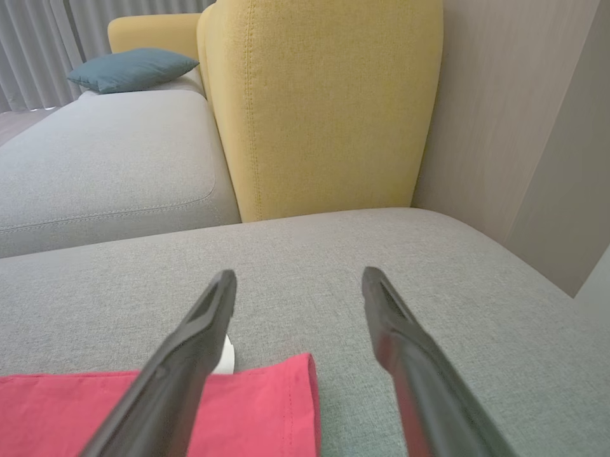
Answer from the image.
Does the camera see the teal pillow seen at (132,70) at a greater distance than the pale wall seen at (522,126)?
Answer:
Yep.
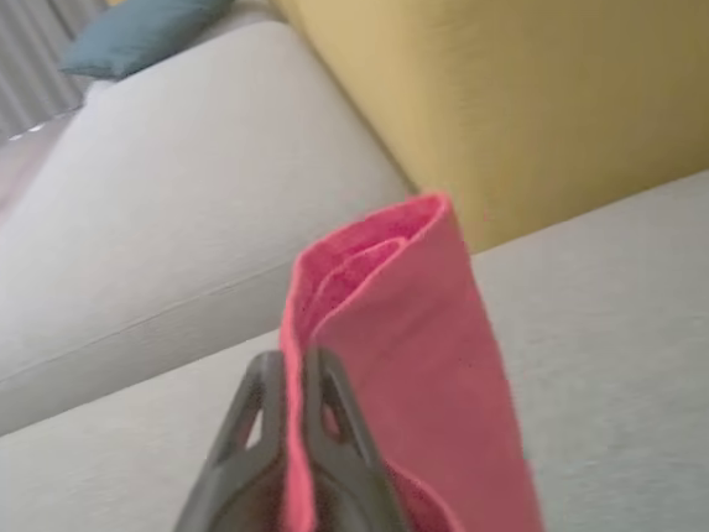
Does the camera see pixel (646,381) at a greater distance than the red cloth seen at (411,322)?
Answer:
Yep.
